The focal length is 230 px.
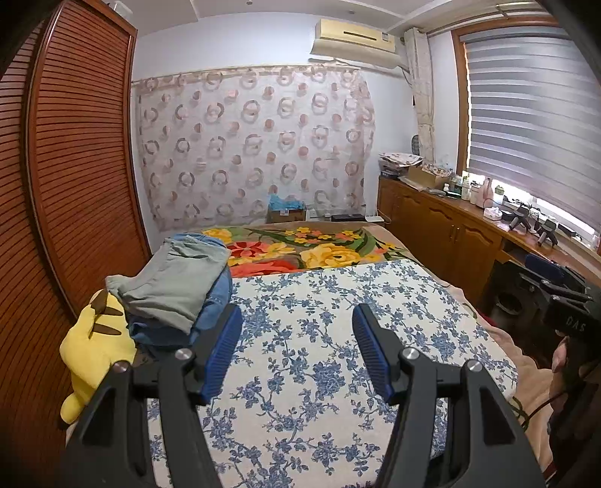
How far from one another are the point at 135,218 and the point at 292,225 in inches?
40.56

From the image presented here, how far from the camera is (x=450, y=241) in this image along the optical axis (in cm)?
140.0

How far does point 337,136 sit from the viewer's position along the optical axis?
1993mm

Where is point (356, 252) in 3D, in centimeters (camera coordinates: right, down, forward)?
(31.6, 1.9, 124.5)

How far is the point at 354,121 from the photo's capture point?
1942 mm

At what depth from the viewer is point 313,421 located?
24.2cm

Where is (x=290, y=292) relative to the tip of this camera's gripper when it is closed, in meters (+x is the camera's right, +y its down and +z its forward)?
(-0.017, 0.059, 0.368)

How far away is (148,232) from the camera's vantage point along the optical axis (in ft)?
6.480

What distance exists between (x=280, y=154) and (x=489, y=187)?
1.795 m

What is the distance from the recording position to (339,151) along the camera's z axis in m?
2.057

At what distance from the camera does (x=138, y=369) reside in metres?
0.063

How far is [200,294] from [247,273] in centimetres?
76.2

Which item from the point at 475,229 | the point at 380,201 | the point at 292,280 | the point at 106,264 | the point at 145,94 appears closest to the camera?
the point at 292,280

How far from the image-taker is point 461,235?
1.282 metres

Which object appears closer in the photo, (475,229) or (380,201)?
(475,229)

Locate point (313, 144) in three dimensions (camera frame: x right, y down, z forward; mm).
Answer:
(140, -985, 2015)

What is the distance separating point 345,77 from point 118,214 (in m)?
2.177

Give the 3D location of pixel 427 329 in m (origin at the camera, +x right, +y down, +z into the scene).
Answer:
(0.252, 0.157, 0.384)

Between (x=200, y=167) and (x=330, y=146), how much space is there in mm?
1234

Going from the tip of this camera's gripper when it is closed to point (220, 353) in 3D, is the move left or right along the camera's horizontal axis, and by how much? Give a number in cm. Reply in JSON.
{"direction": "left", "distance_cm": 3.1}

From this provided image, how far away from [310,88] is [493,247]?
6.453ft

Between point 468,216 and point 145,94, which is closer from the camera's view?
point 468,216

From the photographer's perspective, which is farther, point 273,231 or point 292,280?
point 273,231

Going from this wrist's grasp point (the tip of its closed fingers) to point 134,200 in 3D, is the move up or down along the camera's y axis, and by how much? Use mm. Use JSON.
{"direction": "up", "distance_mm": 307}

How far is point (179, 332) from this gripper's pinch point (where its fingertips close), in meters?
0.243

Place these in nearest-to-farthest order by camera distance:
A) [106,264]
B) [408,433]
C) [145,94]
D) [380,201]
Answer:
[408,433] → [106,264] → [145,94] → [380,201]

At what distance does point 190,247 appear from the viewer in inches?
17.10
